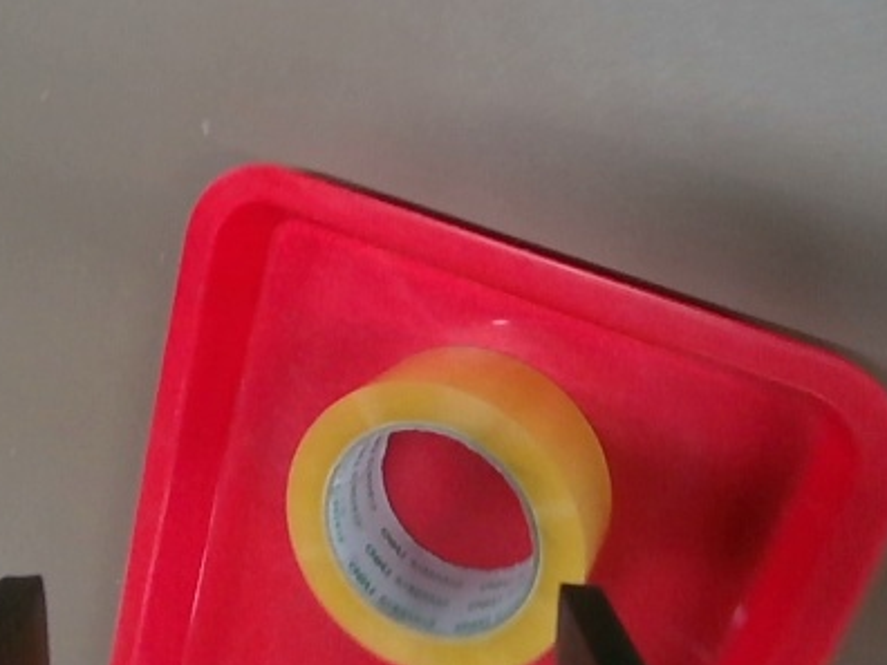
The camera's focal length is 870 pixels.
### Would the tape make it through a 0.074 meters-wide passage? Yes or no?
No

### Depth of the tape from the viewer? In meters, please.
Approx. 0.282 meters

